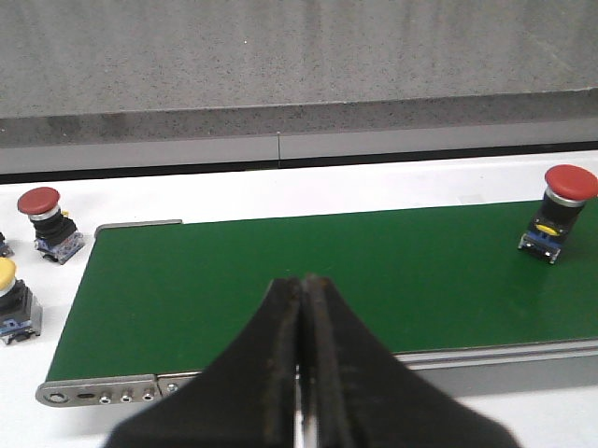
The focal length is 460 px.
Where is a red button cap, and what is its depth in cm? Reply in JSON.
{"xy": [38, 201], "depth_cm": 44.4}
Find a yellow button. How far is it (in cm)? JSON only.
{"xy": [7, 265], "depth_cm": 38.2}
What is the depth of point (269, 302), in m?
0.10
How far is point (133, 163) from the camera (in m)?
0.59
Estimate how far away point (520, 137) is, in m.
0.60
